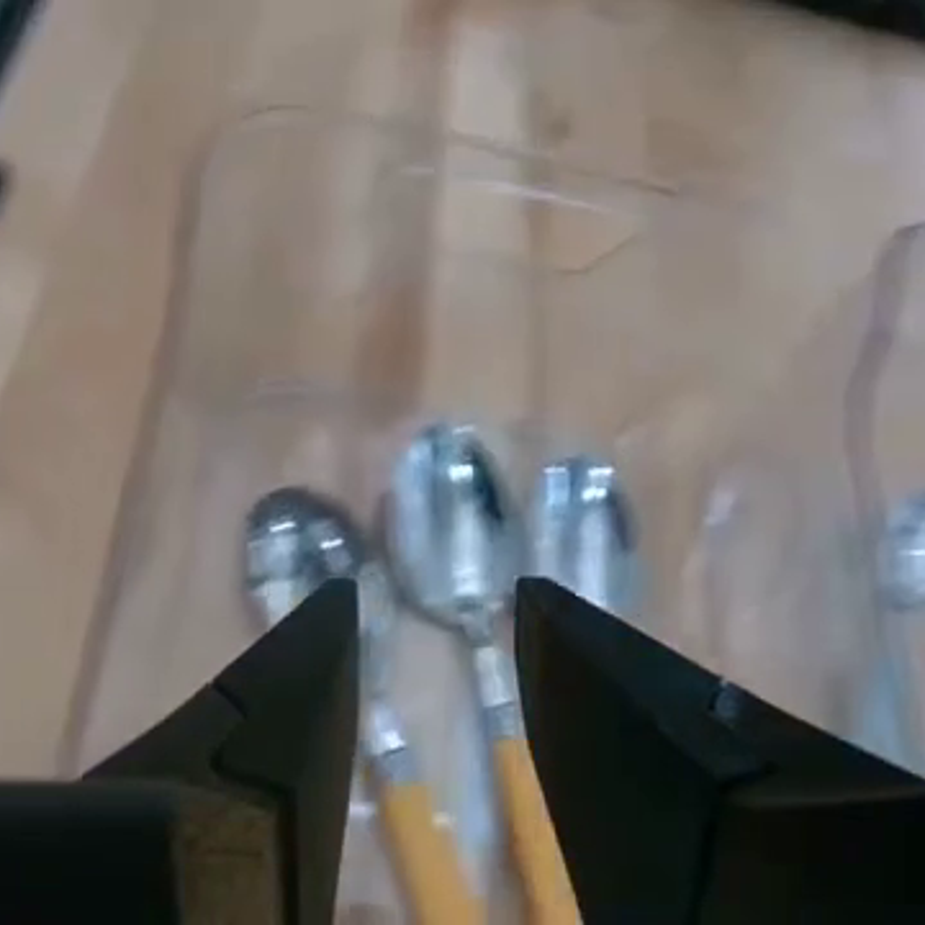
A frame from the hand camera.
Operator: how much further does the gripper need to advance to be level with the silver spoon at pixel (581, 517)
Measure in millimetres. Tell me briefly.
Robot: Around 143mm to go.
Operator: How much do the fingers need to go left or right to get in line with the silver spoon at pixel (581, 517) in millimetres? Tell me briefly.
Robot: Looks like 60mm right.
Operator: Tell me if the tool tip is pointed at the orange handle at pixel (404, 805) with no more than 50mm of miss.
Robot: No
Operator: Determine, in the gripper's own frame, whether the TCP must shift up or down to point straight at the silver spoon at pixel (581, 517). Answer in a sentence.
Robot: Move the gripper down.
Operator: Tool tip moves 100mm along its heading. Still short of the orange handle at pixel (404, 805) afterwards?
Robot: No
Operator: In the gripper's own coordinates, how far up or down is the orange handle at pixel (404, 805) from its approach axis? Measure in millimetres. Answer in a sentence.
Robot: You'd move 107mm down.
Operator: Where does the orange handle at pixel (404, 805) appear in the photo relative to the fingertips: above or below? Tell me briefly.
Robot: The orange handle at pixel (404, 805) appears below the fingertips in the photo.
